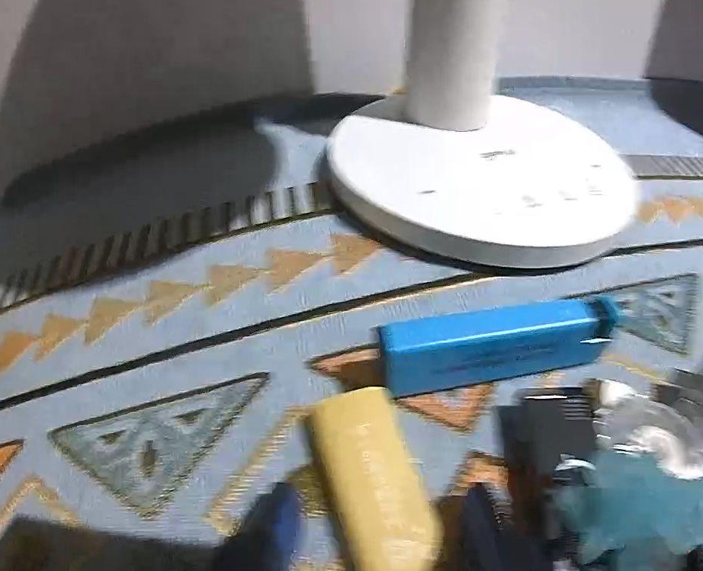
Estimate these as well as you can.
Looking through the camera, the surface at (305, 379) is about 148 millimeters away.
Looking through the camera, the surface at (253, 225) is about 208 millimeters away.
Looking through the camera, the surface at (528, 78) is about 300 millimeters away.
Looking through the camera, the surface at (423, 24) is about 201 millimeters away.
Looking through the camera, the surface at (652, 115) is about 307 millimeters away.
